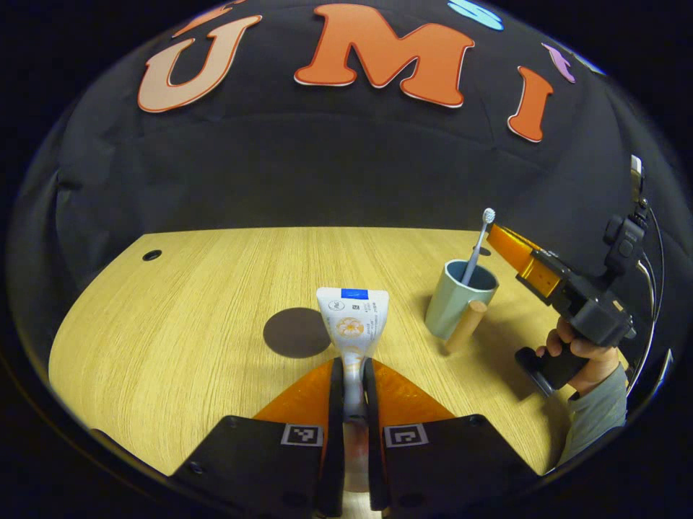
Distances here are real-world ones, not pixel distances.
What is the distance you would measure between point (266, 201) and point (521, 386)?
63.1cm

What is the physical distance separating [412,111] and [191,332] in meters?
0.621

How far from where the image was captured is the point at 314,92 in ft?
1.155

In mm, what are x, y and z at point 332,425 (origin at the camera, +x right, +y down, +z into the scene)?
(-7, 77, 71)

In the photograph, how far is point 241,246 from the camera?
18.28 inches

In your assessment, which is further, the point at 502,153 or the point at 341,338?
the point at 502,153

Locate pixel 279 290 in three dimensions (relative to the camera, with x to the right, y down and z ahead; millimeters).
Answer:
(-103, 53, 343)

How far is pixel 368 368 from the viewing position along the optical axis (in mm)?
125

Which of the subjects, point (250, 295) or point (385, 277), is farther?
point (385, 277)

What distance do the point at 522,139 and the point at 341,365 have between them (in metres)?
0.759

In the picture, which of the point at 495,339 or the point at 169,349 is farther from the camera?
the point at 495,339

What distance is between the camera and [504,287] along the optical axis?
392mm

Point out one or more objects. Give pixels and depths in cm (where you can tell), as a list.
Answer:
- wooden desktop (179, 324): 24.8 cm
- wooden handle (465, 326): 21.0 cm
- grey sleeve (601, 411)

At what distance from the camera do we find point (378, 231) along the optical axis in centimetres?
59.4

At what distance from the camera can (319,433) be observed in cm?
6.2

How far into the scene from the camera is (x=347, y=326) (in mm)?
138

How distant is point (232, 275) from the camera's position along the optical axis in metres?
0.367

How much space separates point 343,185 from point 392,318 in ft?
1.222
